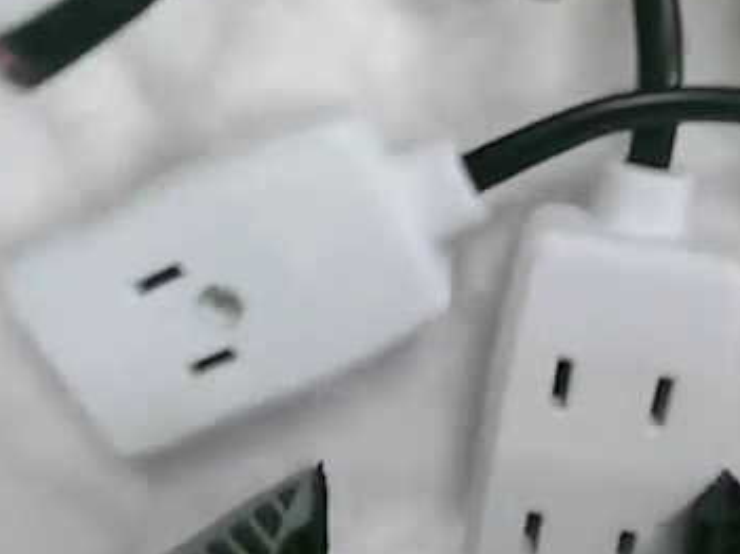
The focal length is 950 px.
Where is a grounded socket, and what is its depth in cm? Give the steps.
Location: (226, 283)
Edges: (55, 374), (460, 171)
Size in pixels = sqrt((460 - 55)^2 + (374 - 171)^2) = 453 px
Physical size: about 5.9 cm
Distance from the camera = focal length * physical size / size in pixels = 950 * 5.9 / 453 = 12.4 cm
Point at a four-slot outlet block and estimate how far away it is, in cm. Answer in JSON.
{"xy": [604, 401], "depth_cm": 12.3}
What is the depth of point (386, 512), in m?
0.152
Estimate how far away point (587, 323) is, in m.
0.120
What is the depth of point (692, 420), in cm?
12.3
